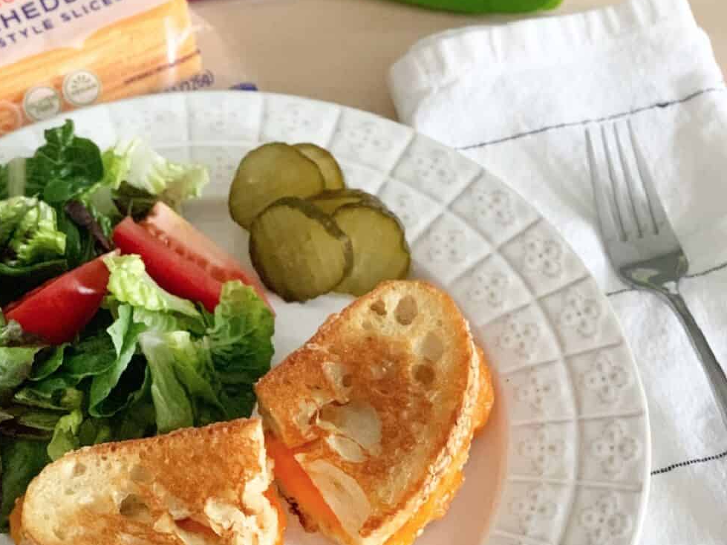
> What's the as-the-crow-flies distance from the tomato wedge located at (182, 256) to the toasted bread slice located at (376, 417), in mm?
95 mm
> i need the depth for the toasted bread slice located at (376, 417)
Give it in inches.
20.0 in
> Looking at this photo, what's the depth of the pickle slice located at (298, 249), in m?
0.552 m
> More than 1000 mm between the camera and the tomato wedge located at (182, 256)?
no
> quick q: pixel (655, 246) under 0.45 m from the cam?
no
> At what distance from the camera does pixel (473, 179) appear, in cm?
58.5 cm
